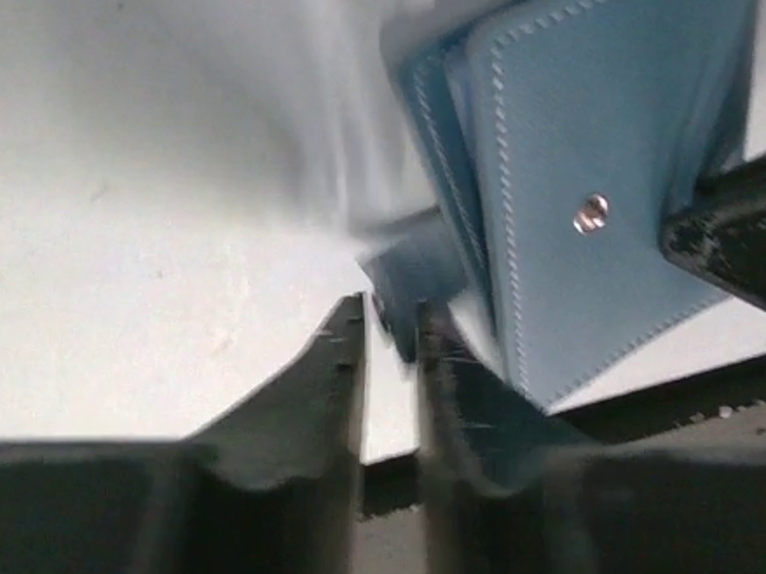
Along the gripper's pointing direction, how far is the fingertip plane from the blue card holder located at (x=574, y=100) in centimetres?
2.5 cm

Relative to where the hand is now, is the blue card holder left or right?
right

